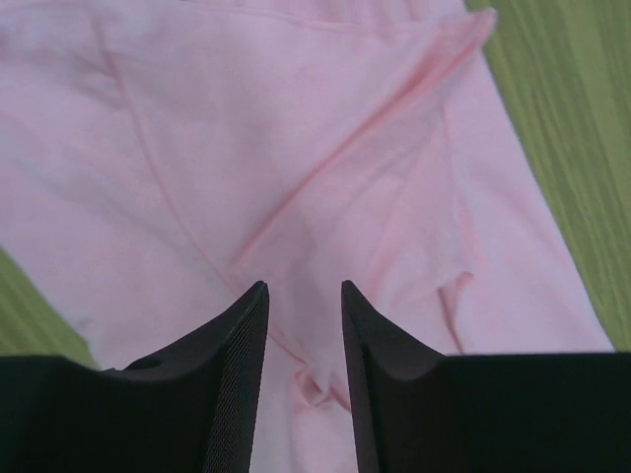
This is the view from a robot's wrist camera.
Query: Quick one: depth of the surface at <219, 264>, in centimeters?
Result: Its depth is about 18.7 centimeters.
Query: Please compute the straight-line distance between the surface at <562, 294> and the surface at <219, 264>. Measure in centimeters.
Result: ~19.4 centimeters
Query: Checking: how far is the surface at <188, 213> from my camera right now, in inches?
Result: Approximately 7.2 inches.
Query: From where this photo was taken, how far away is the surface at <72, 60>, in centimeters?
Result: It's 16.9 centimeters away.
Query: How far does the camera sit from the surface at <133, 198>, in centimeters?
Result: Looks like 17.7 centimeters.
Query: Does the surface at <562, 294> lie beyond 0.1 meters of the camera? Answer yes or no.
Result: yes
